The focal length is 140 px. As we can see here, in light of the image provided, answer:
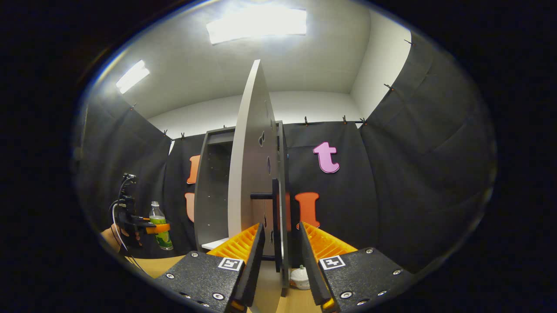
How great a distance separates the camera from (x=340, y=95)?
223.2 cm

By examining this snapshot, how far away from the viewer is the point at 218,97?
84.83 inches

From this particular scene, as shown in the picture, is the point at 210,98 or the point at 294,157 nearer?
the point at 294,157

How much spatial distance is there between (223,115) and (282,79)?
3.998 feet

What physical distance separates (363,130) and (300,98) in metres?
1.442

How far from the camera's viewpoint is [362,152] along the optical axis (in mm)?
1101

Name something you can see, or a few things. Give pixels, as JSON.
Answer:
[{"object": "open cabinet door", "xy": [248, 174]}]

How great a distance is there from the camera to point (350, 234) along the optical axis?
2.673ft

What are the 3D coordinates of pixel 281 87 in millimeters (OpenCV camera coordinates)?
(29, -1494, 2192)

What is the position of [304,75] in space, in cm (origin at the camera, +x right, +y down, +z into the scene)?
(42.2, -163.7, 194.7)

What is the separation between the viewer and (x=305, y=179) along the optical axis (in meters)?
1.077

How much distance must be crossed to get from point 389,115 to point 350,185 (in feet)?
2.446

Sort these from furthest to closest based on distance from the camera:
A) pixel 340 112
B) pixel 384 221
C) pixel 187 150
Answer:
pixel 340 112
pixel 187 150
pixel 384 221

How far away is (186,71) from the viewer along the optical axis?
4.514ft

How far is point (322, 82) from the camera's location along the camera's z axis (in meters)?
2.079

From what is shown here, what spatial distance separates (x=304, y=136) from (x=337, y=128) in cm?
36.5

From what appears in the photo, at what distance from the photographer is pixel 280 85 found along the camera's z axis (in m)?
2.148

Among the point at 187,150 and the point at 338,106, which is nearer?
the point at 187,150
